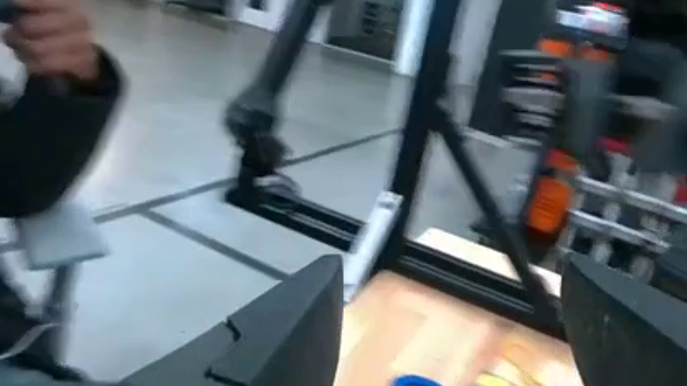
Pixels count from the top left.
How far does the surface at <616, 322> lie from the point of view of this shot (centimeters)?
7.9 cm from the camera.
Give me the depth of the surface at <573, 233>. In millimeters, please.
Roughly 2192 mm.
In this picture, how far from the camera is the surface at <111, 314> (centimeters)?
Looks like 189.5 cm.
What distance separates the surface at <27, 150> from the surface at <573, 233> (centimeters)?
Around 207.0 cm.
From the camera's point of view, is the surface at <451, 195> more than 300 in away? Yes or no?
No
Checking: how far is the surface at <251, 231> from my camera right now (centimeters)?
That's 260.7 cm.
